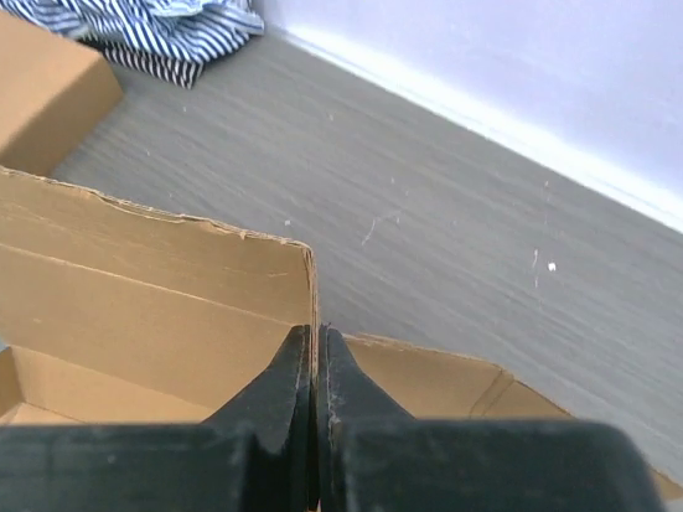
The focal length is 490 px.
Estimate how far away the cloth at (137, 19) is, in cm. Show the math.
Real size ≈ 28.0 cm
Edges: (27, 19), (262, 19)
Size in pixels = 262 − 27 = 235 px
Depth = focal length × real size / size in pixels = 490 × 28.0 / 235 = 58.4 cm
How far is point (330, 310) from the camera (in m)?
0.456
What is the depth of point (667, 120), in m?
0.432
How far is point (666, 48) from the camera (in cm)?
39.0
